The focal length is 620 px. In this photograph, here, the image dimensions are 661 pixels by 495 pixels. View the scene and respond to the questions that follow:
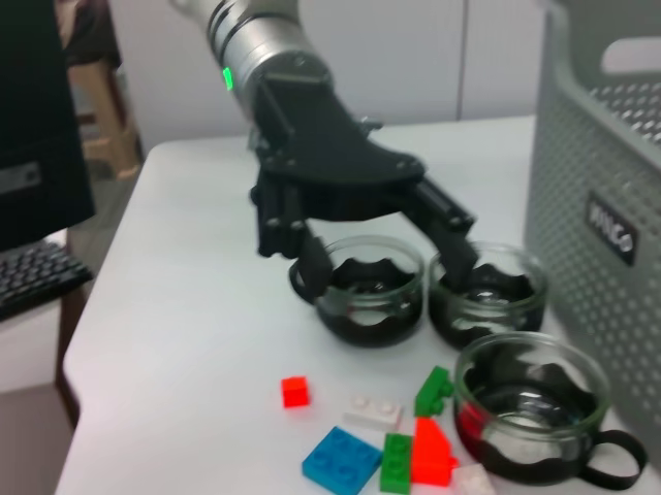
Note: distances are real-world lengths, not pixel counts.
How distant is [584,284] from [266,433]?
0.204m

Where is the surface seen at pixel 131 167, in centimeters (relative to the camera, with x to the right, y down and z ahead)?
(-77.8, -31.9, 238.9)

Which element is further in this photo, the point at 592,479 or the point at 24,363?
the point at 24,363

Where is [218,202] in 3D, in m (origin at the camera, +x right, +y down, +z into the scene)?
(-0.114, -0.047, 0.605)

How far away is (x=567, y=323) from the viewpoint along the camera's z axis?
399 millimetres

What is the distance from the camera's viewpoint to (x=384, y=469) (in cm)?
32.0

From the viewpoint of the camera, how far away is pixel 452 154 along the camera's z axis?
677 mm

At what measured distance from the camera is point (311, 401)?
378 mm

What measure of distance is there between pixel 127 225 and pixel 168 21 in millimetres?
266

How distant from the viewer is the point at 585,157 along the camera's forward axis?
35.2 cm

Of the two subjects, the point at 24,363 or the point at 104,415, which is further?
the point at 24,363

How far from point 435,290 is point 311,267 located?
0.111m

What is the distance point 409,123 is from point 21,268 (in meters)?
0.548

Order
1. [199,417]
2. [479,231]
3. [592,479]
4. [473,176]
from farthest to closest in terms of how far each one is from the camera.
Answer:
1. [473,176]
2. [479,231]
3. [199,417]
4. [592,479]

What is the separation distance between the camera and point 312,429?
0.359 metres

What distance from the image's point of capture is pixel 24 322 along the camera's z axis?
0.786 metres

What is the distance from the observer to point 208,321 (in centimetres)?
45.0

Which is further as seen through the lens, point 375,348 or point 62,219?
point 62,219

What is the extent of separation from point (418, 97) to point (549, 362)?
0.480 metres

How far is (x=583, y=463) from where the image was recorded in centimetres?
31.2

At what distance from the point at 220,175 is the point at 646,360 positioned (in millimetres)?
462

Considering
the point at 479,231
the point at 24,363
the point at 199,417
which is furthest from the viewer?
the point at 24,363

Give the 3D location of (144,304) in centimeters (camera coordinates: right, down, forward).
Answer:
(-14.4, 4.0, 47.1)
